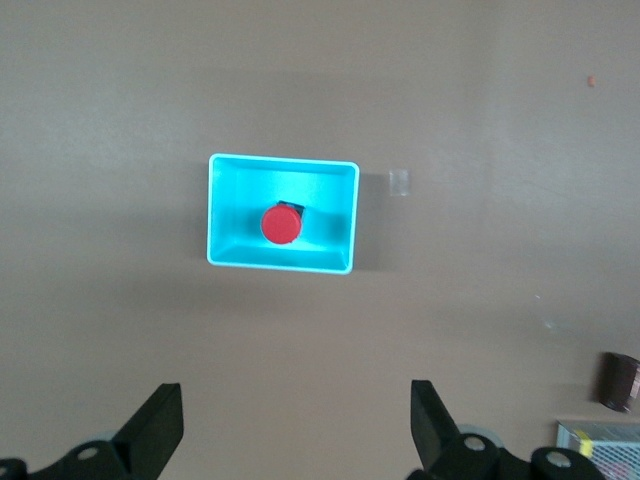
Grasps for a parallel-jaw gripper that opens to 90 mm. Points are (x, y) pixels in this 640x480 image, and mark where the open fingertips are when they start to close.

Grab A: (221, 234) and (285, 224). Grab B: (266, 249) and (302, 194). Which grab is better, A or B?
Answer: B

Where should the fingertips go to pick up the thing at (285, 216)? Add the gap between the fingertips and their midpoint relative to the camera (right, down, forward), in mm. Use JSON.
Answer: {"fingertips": [[267, 197], [301, 246]], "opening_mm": 60, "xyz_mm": [-39, -22, 397]}

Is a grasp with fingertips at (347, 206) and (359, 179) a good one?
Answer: No

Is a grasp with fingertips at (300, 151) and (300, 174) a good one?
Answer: Yes

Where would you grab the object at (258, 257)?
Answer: [[282, 272], [283, 247]]

